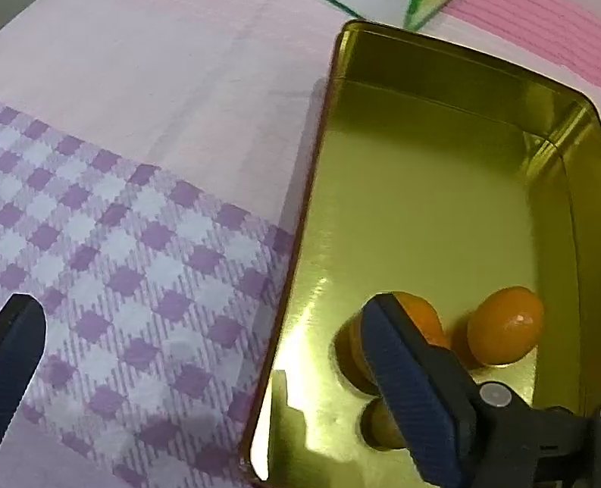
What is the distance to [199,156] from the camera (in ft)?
0.782

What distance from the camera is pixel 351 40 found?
0.246 meters

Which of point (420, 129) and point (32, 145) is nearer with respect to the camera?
point (32, 145)

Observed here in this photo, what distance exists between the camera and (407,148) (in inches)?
10.39

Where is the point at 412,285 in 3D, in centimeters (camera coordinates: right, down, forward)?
(5.6, 2.1, 22.7)

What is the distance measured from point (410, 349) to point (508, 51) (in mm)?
333

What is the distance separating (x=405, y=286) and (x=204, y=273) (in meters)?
0.097

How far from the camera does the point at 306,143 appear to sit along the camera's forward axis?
254 millimetres

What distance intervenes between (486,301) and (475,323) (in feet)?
0.035

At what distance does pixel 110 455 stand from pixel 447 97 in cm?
27.1

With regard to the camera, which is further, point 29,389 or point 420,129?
point 420,129

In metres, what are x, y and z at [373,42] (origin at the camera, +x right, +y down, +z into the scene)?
(0.045, -0.113, 0.248)

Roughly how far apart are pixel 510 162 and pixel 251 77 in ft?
0.565

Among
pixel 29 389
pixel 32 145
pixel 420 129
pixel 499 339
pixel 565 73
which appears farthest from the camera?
pixel 565 73

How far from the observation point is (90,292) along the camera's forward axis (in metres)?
0.197

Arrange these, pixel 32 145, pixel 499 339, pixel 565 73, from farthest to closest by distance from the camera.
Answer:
pixel 565 73 > pixel 32 145 > pixel 499 339

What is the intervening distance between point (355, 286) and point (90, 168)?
0.147 metres

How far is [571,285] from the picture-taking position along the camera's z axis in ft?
0.800

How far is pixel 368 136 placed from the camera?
0.263m

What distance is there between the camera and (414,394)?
0.299 feet

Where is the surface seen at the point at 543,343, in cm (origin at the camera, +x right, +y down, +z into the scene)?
(13.3, 5.7, 22.5)

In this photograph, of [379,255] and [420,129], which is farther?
[420,129]

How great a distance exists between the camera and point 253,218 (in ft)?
0.747
